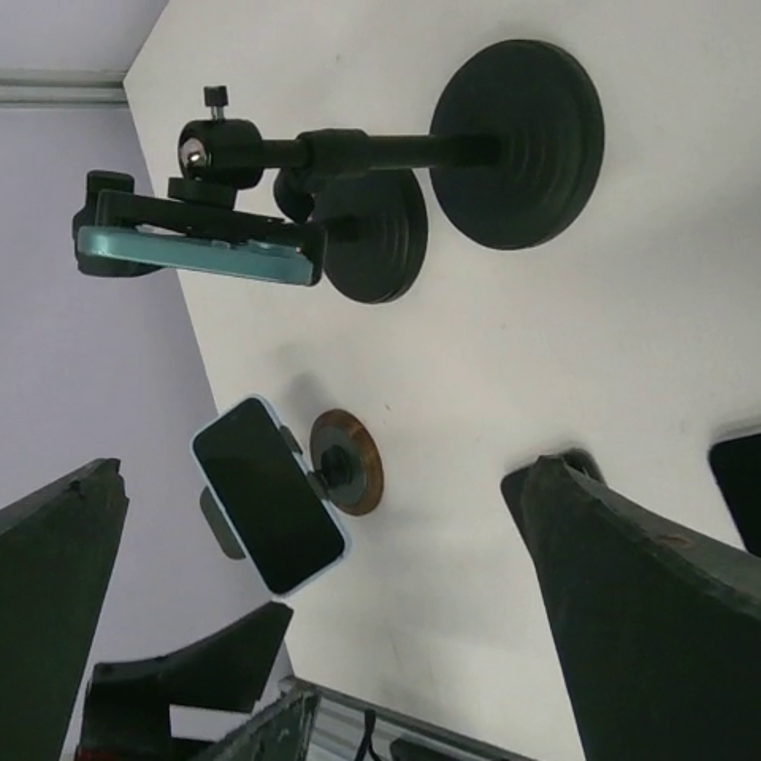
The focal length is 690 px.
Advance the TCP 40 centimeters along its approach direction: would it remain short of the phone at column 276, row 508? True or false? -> false
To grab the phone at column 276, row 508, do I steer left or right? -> left
